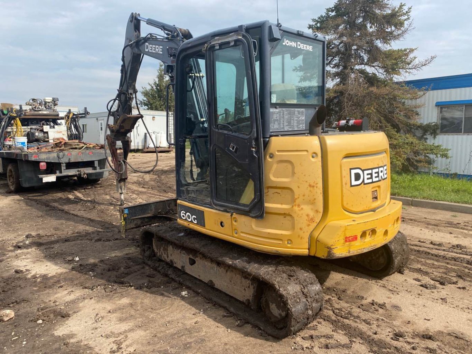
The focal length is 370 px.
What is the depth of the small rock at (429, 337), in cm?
334.6
